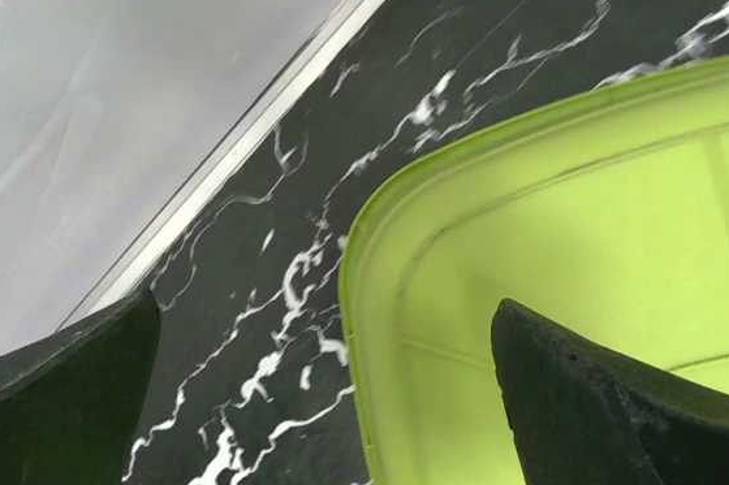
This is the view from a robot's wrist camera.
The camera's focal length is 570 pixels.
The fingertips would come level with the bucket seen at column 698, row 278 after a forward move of 1.3 centimetres.
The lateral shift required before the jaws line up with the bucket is 10.6 centimetres right.
